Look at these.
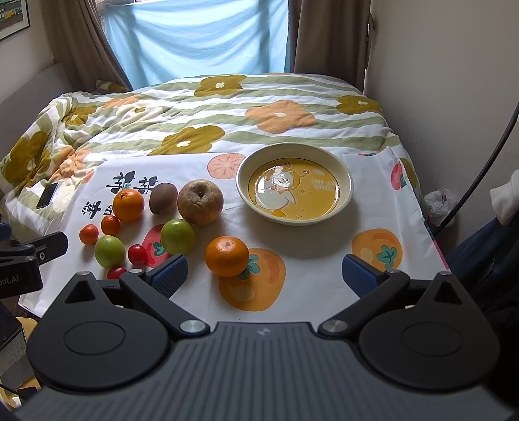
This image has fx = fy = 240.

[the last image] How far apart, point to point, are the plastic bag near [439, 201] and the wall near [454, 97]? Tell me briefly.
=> About 0.402 meters apart.
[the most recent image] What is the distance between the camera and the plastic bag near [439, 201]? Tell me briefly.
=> 0.738 meters or so.
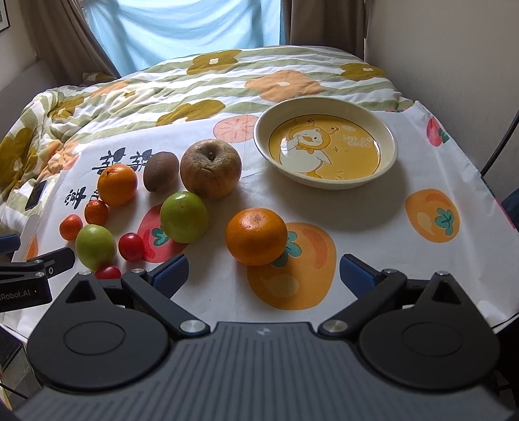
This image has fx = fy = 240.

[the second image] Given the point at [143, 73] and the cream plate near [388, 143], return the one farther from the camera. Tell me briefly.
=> It's the point at [143, 73].
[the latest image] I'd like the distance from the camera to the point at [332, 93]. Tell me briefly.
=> Somewhere near 0.793 meters.
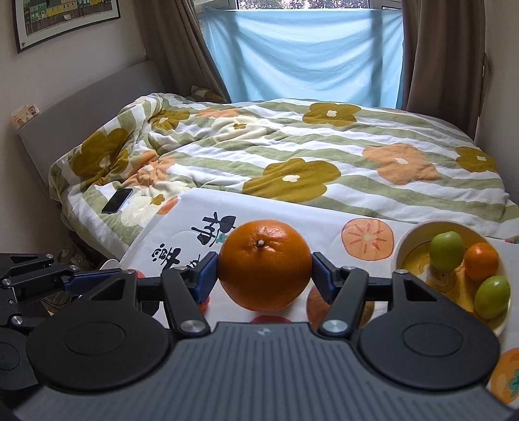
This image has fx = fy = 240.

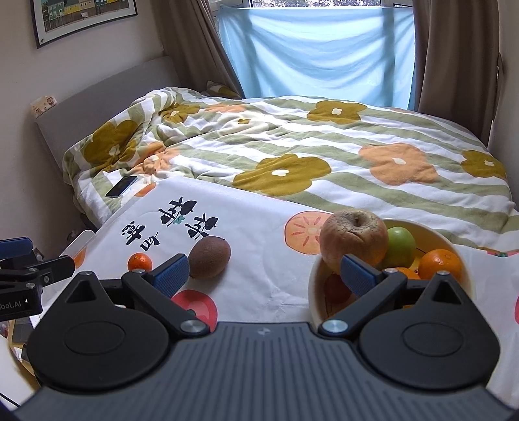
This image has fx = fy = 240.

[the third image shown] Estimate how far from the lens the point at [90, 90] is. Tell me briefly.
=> Around 0.968 meters.
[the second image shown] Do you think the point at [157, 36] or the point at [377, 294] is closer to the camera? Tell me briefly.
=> Pretty sure it's the point at [377, 294].
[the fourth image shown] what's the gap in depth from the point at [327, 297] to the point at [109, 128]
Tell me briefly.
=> Roughly 0.645 meters farther from the camera.
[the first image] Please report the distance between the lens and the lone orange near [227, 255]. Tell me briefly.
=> The camera is 0.292 meters from the lone orange near [227, 255].
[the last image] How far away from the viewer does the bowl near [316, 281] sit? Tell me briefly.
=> Roughly 0.233 meters.
